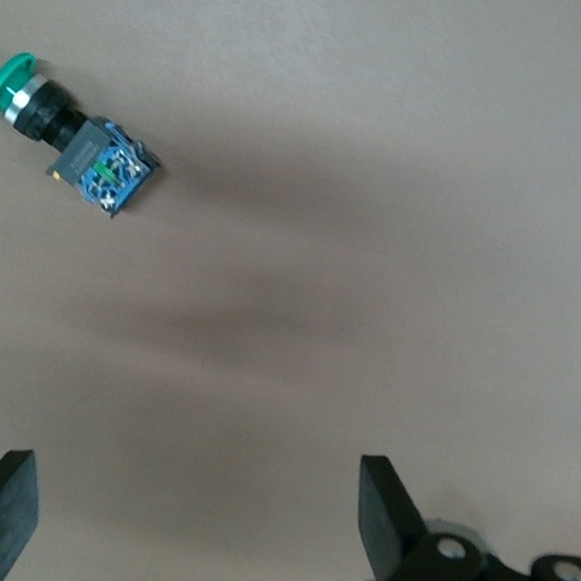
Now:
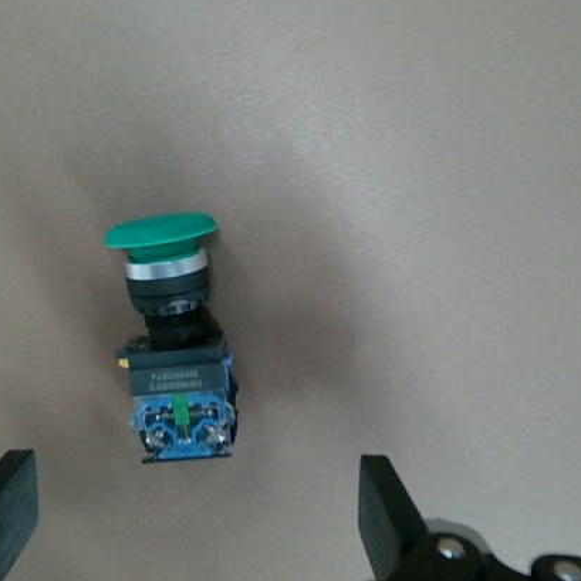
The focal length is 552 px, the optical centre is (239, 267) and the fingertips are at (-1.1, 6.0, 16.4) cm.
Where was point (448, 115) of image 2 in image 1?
out of view
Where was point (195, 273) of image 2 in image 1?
[41, 88]
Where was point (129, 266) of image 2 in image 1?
[6, 116]
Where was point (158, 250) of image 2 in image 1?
[9, 92]
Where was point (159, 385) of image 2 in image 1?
[79, 167]
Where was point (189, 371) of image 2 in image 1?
[86, 144]
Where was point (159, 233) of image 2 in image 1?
out of view
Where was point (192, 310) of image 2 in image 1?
[59, 111]
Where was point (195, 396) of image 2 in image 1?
[102, 155]
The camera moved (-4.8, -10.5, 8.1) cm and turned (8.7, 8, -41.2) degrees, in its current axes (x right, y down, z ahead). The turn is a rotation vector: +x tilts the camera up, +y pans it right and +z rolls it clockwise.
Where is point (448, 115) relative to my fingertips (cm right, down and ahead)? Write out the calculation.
Same point in image 1: out of view, so can't triangulate
Estimated depth ≈ 19.7 cm
Right of the camera = (x − centre x) × depth ÷ focal length = (448 − 239) × 19.7 ÷ 552 = 7.5 cm
Down from the camera = (y − centre y) × depth ÷ focal length = (115 − 267) × 19.7 ÷ 552 = -5.4 cm
From the fingertips = (right, down, depth) − fingertips = (7.5, -5.4, 19.7) − (-1.1, 6.0, 16.4) = (8.6, -11.4, 3.3) cm
Would the fingertips close on that exact spot? no
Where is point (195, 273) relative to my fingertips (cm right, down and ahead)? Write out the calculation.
Same point in image 1: (41, 88)
Lens distortion: small
Corrected for the turn = (41, 88) rotated by (-8.7, -8, 41.2) degrees = (110, 55)
Shift in y = 55 − 273 = -218 px
Pixels from centre = 55 − 267 = -212 px
Depth = (focal length × move down − pixels from centre × move ahead) ÷ shift = (552 × (-10.5) − (-212) × 8.1) ÷ (-218) = (-5796 − (-1717.2)) ÷ (-218) = -4078.8 ÷ (-218) = 18.7 cm
Right of the camera = (x − centre x) × depth ÷ focal length = (195 − 239) × 18.7 ÷ 552 = -1.5 cm
Down from the camera = (y − centre y) × depth ÷ focal length = (273 − 267) × 18.7 ÷ 552 = 0.2 cm
From the fingertips = (right, down, depth) − fingertips = (-1.5, 0.2, 18.7) − (-1.1, 6.0, 16.4) = (-0.4, -5.8, 2.3) cm
Would the fingertips close on that exact spot? no
